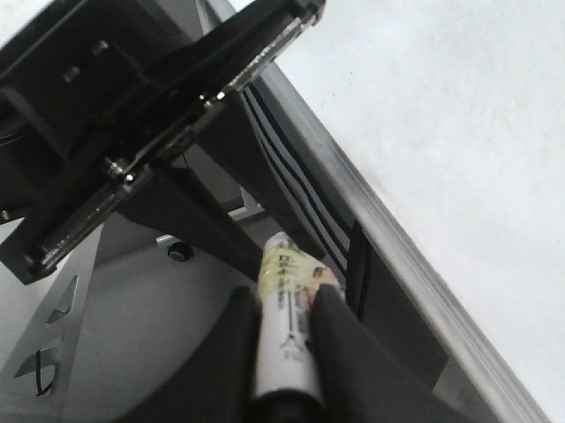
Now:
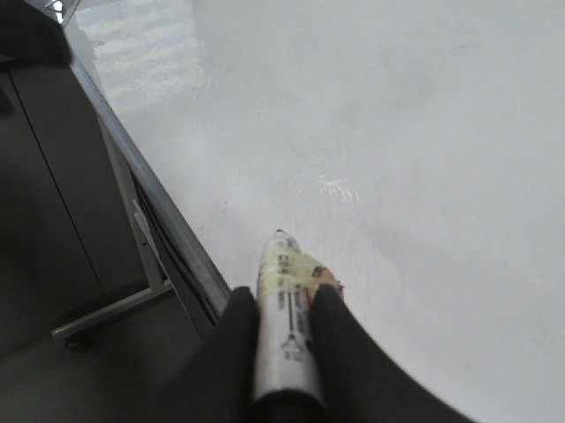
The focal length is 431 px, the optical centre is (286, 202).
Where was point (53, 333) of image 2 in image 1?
[158, 240]
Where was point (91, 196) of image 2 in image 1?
hidden
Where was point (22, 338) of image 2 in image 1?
[132, 243]
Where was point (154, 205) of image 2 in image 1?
[269, 85]
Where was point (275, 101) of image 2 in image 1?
out of view
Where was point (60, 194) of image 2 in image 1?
hidden
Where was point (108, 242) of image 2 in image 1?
[208, 158]
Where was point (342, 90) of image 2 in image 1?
out of view
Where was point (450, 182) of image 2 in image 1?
out of view
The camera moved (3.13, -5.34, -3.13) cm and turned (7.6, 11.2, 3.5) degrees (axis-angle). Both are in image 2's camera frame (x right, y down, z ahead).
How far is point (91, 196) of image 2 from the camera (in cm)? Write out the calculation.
Match in image 1: hidden, so can't triangulate
Estimated depth ≈ 104.1 cm
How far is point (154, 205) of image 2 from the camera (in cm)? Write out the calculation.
Match in image 1: (269, 85)
Lens distortion: small
Corrected for the turn = (269, 85) rotated by (-7.6, -11.2, -3.5) degrees = (179, 146)
Shift in y = 146 - 205 = -59 px
Pixels from centre = 146 - 202 = -56 px
Depth = (focal length × move down - pixels from centre × move ahead) / shift = (431 × (-5.34) - (-56) × (-3.13)) / (-59) = (-2301.54 - 175.28) / (-59) = -2476.82 / (-59) = 42.0 cm
